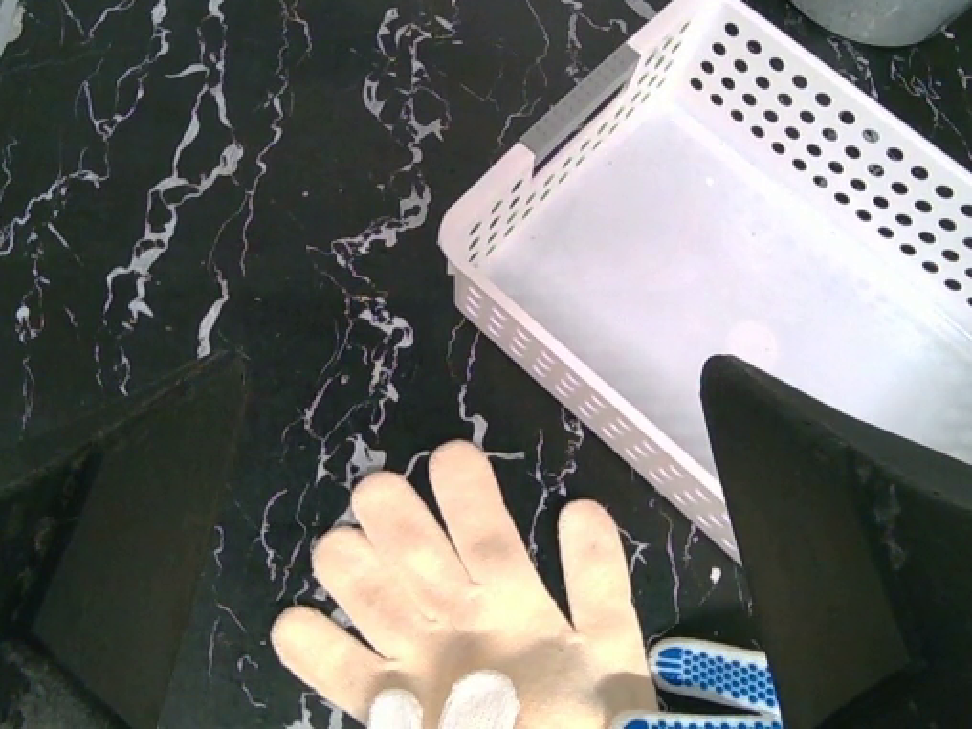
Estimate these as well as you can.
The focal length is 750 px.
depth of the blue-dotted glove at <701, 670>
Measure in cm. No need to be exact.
34 cm.
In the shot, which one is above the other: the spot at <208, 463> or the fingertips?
The fingertips.
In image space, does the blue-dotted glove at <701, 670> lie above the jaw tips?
No.
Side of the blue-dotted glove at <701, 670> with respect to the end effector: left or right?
Right.
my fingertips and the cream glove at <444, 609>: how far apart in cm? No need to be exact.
23 cm.
